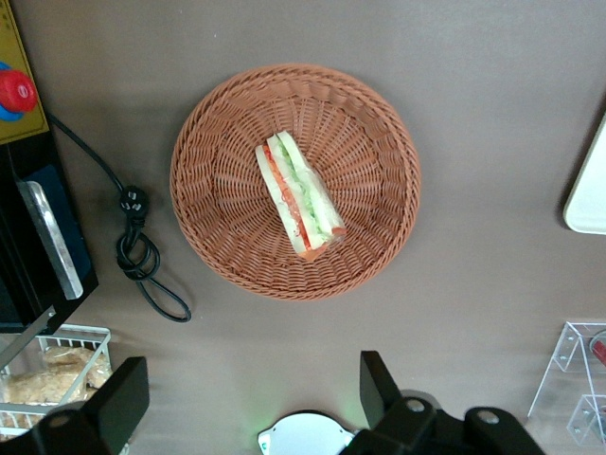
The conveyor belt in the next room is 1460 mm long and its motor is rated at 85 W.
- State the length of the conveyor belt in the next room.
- 1460 mm
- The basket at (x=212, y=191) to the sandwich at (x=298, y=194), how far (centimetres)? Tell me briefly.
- The basket at (x=212, y=191) and the sandwich at (x=298, y=194) are 14.3cm apart.
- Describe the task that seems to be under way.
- The robot or gripper seems to be picking up or placing a sandwich in a round wicker basket.
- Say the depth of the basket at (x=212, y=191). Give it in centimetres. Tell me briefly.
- From where the picture was taken, the basket at (x=212, y=191) is about 48.1cm away.
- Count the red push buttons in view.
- One
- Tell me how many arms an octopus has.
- An octopus has eight arms.
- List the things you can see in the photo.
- There is a sandwich in a round wicker basket, a black power cord, a red button on a yellow panel, a white wire basket holding wrapped food, a clear rack, part of a white object and a black gripper.
